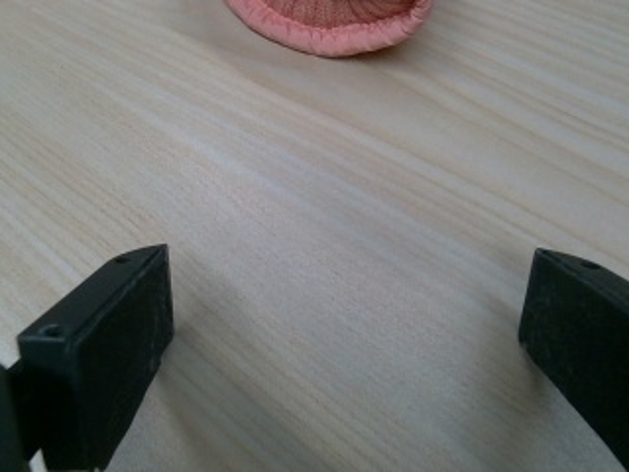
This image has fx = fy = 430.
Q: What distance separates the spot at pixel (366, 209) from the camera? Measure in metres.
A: Depth: 0.120 m.
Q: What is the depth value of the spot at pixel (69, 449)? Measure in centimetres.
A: Roughly 5.8 cm from the viewpoint.
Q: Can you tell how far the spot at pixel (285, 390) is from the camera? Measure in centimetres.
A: Roughly 9.6 cm.
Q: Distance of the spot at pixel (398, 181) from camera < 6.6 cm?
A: no
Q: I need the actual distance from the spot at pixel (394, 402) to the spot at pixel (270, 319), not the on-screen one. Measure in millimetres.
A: About 34 mm apart.
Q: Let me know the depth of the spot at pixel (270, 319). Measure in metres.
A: 0.104 m.
